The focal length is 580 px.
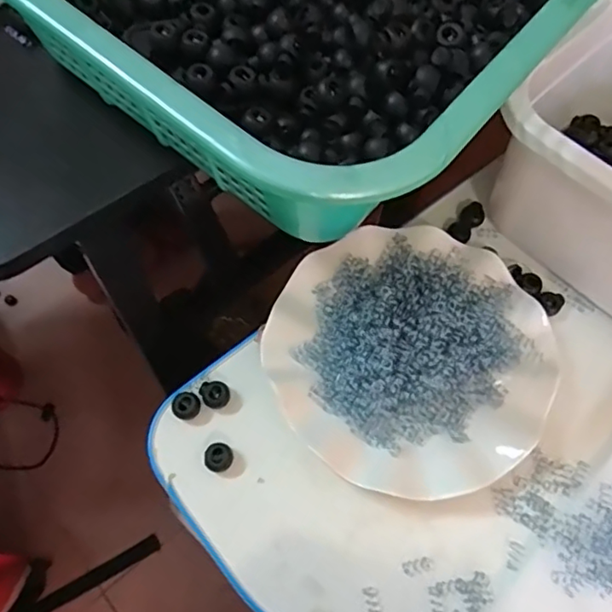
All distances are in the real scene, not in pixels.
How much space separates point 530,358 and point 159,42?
30.4cm

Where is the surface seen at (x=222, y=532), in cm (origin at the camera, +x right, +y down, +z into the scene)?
(-5.0, 13.7, 35.2)

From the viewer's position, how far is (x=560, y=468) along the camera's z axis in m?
0.375

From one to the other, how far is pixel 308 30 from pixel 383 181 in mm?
159

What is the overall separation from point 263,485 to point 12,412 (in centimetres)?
80.4

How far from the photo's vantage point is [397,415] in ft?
1.216

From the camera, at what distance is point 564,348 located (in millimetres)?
412

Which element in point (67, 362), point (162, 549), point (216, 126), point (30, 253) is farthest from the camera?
point (67, 362)

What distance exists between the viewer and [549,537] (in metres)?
0.352

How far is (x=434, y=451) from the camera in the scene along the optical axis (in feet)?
1.199

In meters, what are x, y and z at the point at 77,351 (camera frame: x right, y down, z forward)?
(-0.439, 0.088, 1.122)

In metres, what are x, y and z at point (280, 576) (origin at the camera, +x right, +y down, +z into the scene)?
(-0.015, 0.160, 0.345)

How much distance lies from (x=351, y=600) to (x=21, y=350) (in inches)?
38.20

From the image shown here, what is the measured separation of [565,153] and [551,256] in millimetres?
116

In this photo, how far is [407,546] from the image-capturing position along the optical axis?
13.83 inches

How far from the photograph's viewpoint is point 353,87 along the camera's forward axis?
31.4cm

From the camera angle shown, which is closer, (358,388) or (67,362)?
(358,388)

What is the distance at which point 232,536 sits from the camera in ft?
1.153

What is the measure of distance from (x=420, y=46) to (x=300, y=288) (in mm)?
166

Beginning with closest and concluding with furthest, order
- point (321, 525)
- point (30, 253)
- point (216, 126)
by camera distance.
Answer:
point (216, 126), point (30, 253), point (321, 525)

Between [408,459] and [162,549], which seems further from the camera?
[162,549]

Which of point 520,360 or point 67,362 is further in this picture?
point 67,362

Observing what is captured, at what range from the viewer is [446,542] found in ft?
1.159
